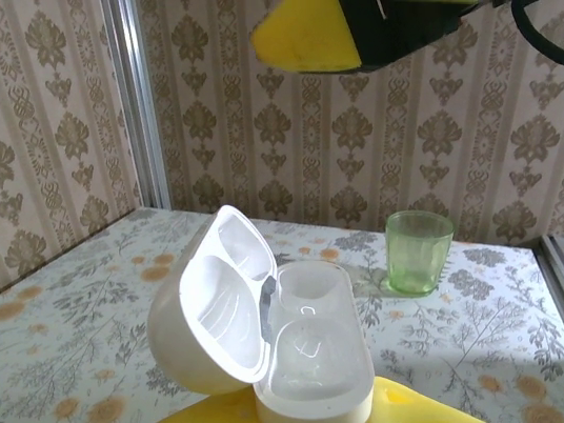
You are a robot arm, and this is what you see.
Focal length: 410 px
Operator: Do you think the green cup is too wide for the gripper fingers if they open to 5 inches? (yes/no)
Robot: No
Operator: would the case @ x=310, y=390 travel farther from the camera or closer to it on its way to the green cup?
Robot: Farther
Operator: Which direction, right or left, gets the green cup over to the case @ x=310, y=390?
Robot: Left
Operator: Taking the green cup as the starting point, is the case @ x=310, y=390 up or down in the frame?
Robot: Down
